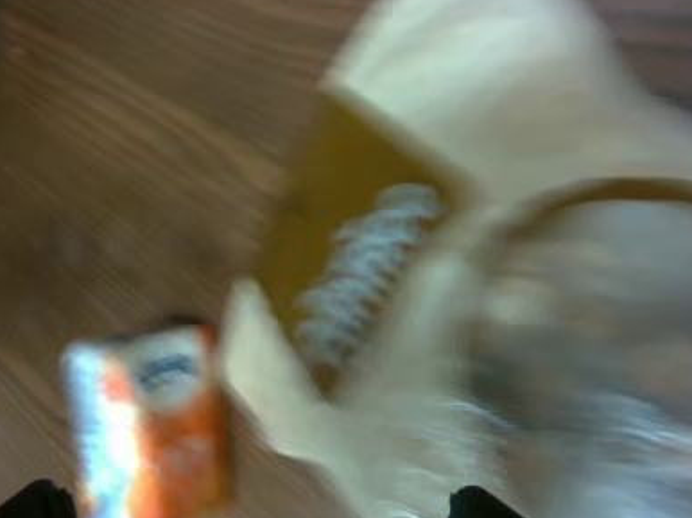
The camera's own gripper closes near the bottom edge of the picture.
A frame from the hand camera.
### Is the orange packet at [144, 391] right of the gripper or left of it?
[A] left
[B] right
A

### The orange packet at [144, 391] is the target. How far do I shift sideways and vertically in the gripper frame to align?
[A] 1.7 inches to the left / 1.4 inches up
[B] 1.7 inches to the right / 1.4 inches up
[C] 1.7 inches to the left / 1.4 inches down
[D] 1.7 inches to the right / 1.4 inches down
C

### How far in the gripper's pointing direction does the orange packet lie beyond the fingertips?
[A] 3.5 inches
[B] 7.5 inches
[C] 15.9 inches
A

